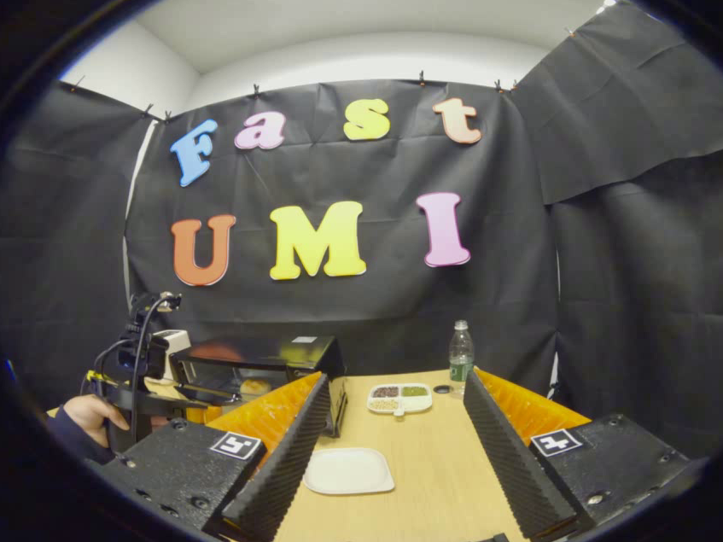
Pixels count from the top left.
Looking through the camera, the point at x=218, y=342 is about 60 centimetres away.
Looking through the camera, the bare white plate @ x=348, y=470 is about 35 centimetres away.
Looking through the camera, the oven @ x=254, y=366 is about 45 centimetres away.
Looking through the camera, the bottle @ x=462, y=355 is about 59 centimetres away.
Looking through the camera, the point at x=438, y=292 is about 93 centimetres away.
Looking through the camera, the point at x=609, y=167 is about 52 centimetres away.
